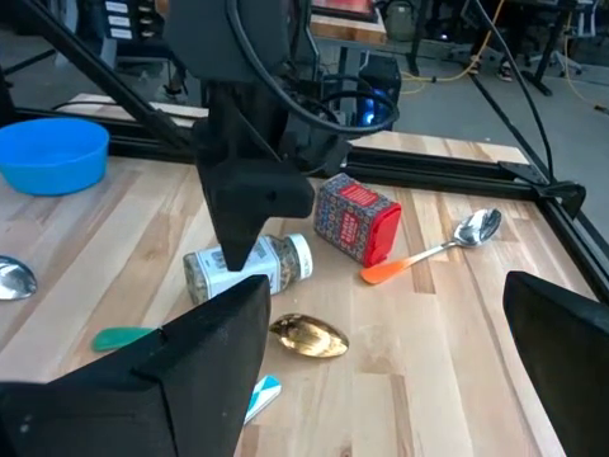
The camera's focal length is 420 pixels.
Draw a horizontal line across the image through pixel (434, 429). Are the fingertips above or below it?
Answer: above
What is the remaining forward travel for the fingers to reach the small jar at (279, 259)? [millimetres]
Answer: approx. 240 mm
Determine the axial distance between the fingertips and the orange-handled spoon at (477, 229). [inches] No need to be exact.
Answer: approx. 14 in
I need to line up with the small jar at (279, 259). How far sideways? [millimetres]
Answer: 82 mm left
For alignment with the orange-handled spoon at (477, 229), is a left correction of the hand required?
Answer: no
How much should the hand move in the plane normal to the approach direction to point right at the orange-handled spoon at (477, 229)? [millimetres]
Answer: 128 mm right, then 117 mm down
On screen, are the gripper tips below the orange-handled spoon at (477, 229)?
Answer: yes
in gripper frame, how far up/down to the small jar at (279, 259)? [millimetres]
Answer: 101 mm down
